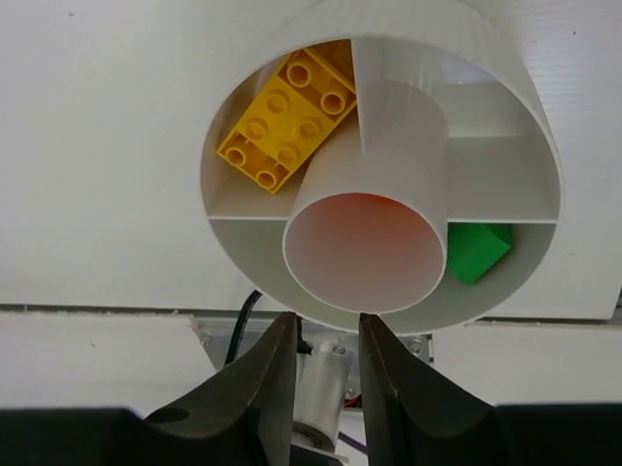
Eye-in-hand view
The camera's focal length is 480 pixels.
<question>Straight-line distance, the dish near [510, 112] to the spot at pixel [23, 157]? Tell me briefly.</question>
<answer>Around 322 mm.</answer>
<question>What distance separates the spot at pixel [87, 266] from the camera? Tell me briefly.</question>
<answer>Approximately 413 mm.</answer>
<question>Could you work out the distance between the spot at pixel [87, 266] and the green brick near [476, 251]? Tell me briefly.</question>
<answer>They're about 328 mm apart.</answer>
<question>How far off is the dish near [510, 112] from whoever took this picture? Tell me briefly.</question>
<answer>225 mm, roughly.</answer>
